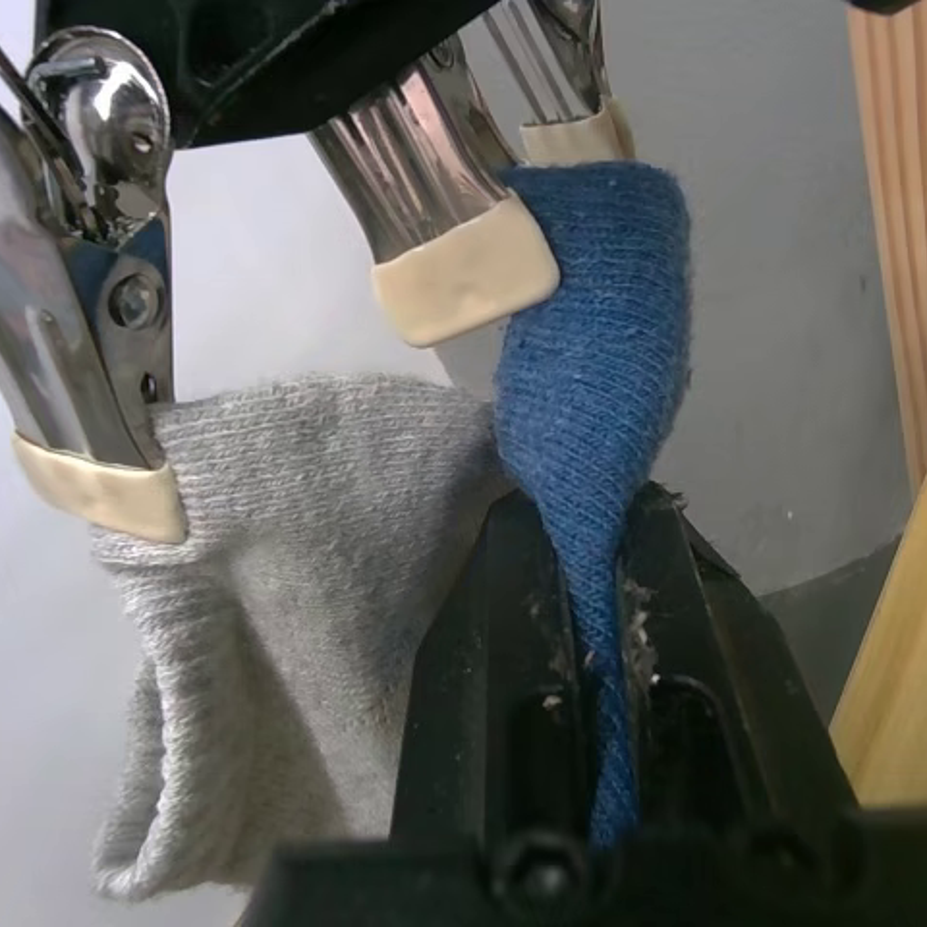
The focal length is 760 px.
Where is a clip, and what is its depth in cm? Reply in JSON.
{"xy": [452, 273], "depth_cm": 8.0}
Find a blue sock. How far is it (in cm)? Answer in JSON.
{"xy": [603, 327], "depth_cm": 7.8}
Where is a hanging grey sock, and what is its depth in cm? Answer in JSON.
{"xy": [269, 578], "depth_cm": 8.2}
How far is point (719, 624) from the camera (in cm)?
6.9
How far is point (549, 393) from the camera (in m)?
0.079
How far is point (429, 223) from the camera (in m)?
0.079
